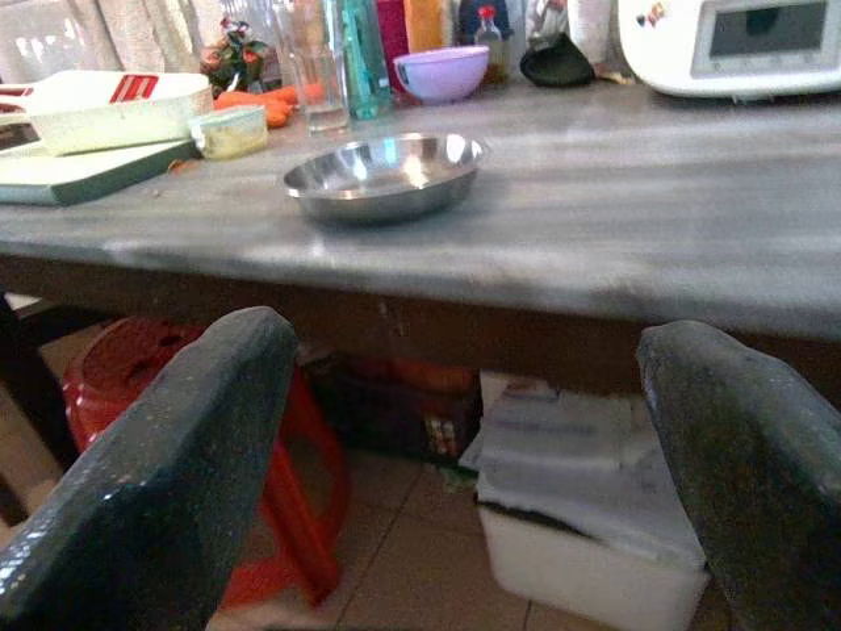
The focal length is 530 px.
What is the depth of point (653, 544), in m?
0.646
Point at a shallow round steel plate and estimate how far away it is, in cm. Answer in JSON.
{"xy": [436, 164], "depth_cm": 40.9}
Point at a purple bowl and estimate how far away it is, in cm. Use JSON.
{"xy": [439, 75], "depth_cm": 73.3}
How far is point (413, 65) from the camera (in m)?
0.733
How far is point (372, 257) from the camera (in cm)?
31.4
